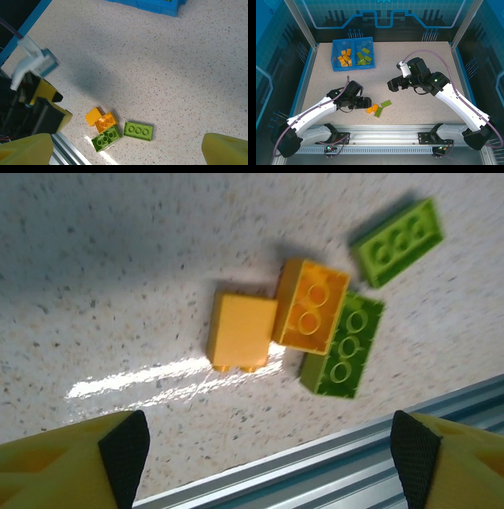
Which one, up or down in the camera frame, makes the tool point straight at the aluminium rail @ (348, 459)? down
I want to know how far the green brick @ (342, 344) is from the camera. 19.3 centimeters
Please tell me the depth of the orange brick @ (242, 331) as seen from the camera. 17.1 centimeters
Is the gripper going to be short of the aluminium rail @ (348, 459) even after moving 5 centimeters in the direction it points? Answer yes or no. yes
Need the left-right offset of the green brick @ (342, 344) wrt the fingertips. 4.3 centimeters right
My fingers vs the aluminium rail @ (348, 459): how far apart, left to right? 6.1 centimeters right
